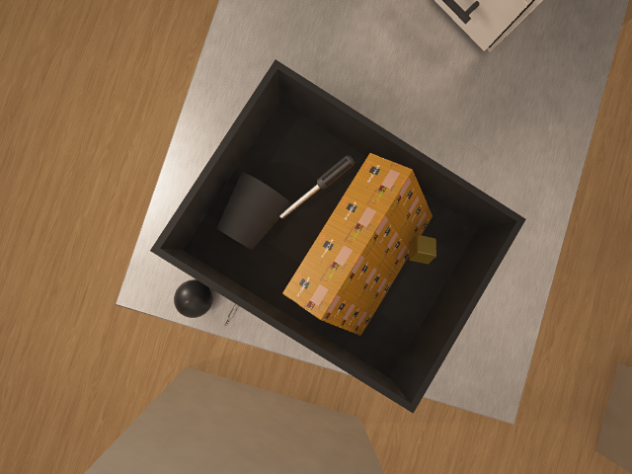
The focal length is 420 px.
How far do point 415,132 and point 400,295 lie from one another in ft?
0.875

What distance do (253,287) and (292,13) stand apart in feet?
1.475

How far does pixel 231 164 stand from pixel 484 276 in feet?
1.283

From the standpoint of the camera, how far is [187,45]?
162.3cm

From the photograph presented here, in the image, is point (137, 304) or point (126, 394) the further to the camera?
point (126, 394)

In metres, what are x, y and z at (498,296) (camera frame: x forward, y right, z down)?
(0.687, 0.297, 0.097)

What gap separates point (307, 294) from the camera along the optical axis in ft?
1.695

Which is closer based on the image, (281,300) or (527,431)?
(281,300)

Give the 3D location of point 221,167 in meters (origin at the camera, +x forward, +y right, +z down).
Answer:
(0.586, -0.131, -0.097)

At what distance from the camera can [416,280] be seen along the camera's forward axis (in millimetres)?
676

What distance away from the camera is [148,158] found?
1593 mm

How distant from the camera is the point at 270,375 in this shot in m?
1.582

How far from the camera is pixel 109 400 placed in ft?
5.056

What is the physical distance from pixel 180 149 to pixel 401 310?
0.434 metres

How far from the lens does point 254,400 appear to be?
1433mm

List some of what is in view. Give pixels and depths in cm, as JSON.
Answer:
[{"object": "box", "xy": [361, 246], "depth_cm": 50.9}, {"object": "ball", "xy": [193, 298], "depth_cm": 60.1}, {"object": "cube", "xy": [423, 249], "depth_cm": 58.6}, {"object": "screwdriver", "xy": [324, 182], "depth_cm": 58.1}]

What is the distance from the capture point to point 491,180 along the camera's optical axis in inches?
27.38

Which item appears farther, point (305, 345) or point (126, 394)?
point (126, 394)
